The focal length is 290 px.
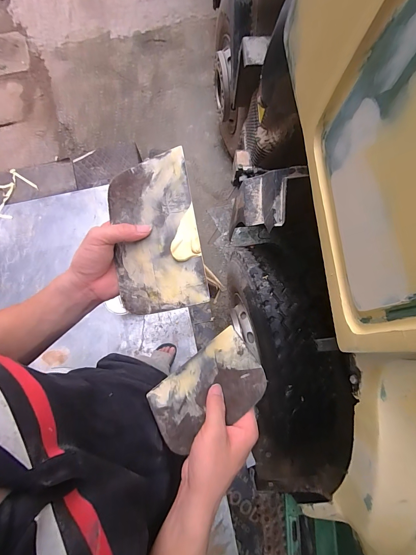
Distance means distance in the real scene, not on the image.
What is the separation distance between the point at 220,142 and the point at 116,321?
5.585 feet

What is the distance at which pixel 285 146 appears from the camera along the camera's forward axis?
1.22 meters

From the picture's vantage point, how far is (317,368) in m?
1.13

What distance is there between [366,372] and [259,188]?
0.82 m

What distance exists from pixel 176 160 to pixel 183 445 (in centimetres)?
34.5

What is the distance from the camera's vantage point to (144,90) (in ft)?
7.89

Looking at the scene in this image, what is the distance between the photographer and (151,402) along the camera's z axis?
0.40 m

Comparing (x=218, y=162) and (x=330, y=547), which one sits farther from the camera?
(x=218, y=162)

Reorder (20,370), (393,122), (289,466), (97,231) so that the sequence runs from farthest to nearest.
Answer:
(289,466), (393,122), (97,231), (20,370)

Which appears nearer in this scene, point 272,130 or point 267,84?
point 267,84

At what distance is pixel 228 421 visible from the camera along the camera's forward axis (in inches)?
13.56

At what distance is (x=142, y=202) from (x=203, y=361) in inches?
8.88

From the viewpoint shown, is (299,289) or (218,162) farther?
(218,162)

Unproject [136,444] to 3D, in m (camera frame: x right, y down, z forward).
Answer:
(-0.089, 0.208, 0.358)

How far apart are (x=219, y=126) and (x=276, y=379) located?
1973mm

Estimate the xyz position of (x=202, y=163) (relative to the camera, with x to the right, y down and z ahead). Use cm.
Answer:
(-4.5, -90.7, 231.0)

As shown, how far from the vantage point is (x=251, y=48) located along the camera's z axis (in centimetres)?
113.9

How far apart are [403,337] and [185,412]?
11.96 inches

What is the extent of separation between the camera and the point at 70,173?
1.47 m

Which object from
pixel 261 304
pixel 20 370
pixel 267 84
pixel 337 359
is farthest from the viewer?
pixel 261 304

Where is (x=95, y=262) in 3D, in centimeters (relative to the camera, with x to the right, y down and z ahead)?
(-12.9, -1.7, 33.0)

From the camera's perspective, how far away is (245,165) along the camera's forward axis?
131.1 centimetres

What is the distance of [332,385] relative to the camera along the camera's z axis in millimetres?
1120
